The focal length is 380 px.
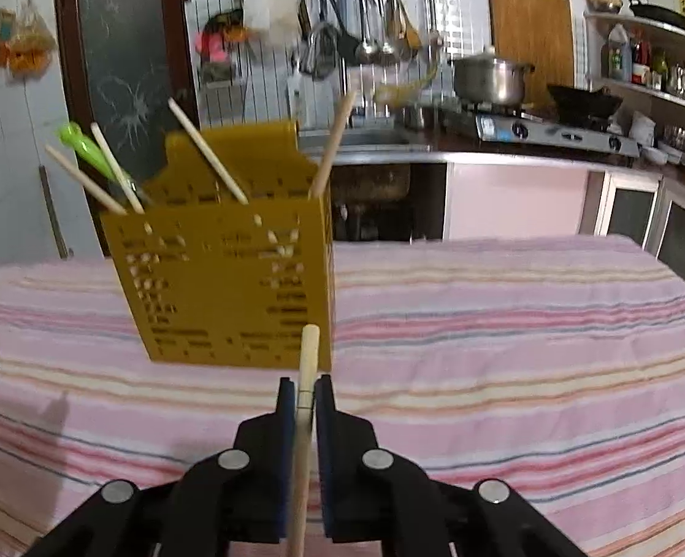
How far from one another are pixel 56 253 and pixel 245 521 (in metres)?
2.007

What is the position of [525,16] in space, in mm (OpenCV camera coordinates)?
(812, -1107, 1182)

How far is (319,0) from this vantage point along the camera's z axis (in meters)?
1.111

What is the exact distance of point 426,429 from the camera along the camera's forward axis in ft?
0.708

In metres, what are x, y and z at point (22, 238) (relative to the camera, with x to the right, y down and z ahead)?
(-1.407, -0.190, 1.225)

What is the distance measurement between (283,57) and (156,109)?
572 millimetres

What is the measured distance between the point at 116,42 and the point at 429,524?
5.817 ft

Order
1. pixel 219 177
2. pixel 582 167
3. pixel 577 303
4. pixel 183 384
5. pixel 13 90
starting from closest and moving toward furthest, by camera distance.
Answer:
pixel 183 384
pixel 219 177
pixel 577 303
pixel 582 167
pixel 13 90

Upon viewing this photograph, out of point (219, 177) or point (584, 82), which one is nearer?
point (219, 177)

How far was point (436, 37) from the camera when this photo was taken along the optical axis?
1207 mm

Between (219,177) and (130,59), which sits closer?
(219,177)

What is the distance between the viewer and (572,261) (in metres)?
0.380

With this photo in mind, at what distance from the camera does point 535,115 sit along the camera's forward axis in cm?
110.4

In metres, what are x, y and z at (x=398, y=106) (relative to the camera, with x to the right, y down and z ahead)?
(0.227, -0.660, 1.342)

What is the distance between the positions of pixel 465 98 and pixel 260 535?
1.267m

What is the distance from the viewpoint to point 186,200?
286 millimetres

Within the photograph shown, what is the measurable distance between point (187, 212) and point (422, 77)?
138.7 centimetres

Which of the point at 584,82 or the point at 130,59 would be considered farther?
the point at 584,82

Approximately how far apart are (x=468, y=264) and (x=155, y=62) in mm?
1494

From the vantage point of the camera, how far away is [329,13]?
1.135 m

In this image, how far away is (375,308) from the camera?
1.081ft

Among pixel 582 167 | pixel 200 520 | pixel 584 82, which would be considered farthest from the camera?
pixel 584 82

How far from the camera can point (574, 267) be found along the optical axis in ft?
1.210
